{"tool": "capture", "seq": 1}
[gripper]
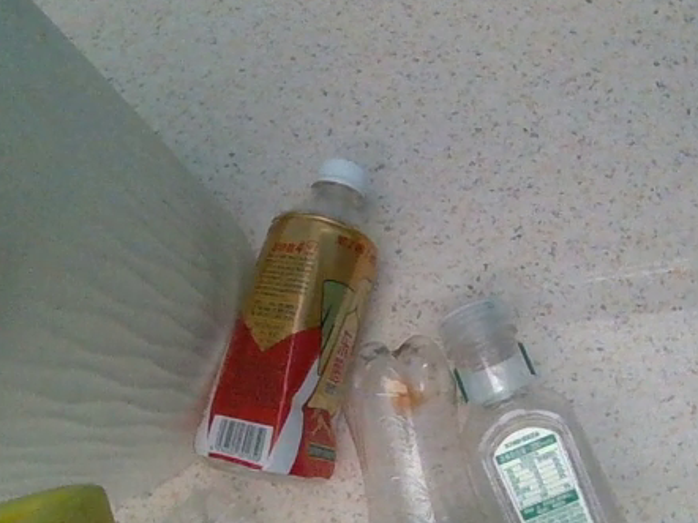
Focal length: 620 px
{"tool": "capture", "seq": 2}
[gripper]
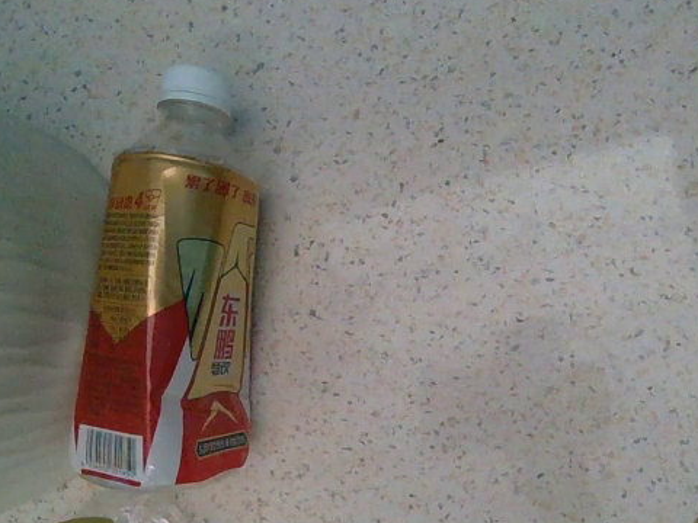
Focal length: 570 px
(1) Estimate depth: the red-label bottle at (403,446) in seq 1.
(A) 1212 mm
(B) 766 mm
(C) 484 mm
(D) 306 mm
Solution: D
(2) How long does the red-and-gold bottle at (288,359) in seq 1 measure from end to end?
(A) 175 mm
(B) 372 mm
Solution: A
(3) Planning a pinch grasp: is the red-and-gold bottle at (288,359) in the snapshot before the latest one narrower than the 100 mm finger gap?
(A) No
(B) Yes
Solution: B
